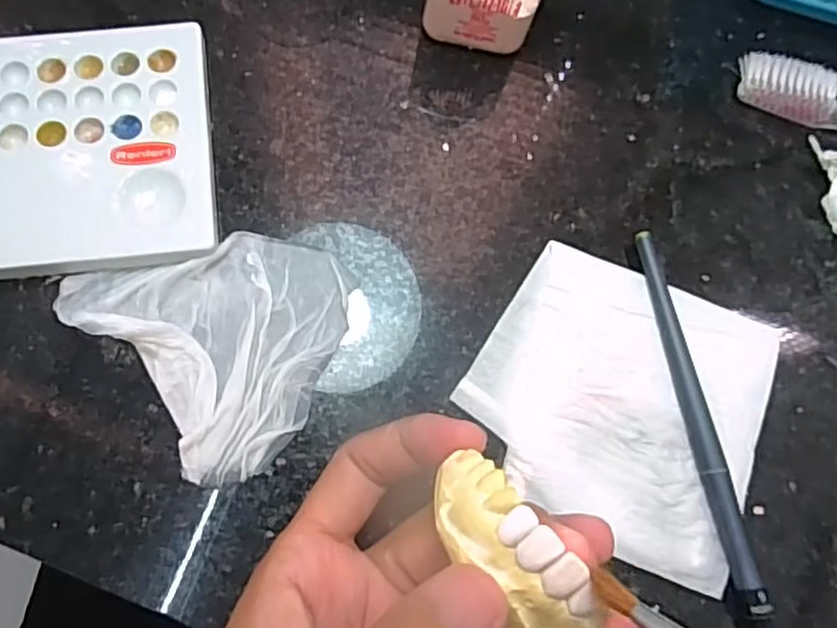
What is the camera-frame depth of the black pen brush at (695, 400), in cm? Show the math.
Opposite edges: (639, 231), (757, 618)
Real size across the view ≈ 13.7 cm
Size in pixels = √((757 - 639)² + (618 - 231)²) = 405 px
Focal length ≈ 670 px
Distance from the camera = focal length · real size / size in pixels = 670 · 13.7 / 405 = 22.7 cm
